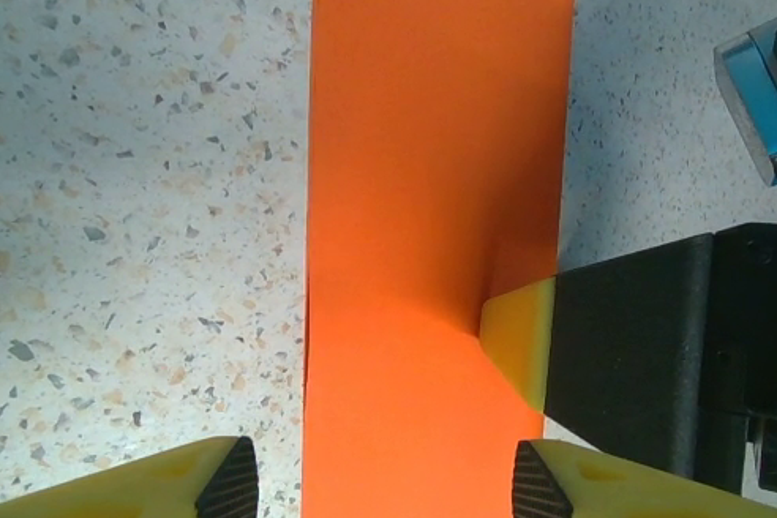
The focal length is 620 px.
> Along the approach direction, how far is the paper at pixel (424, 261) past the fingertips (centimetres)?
approx. 9.6 cm
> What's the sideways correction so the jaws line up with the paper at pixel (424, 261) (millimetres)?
11 mm to the right
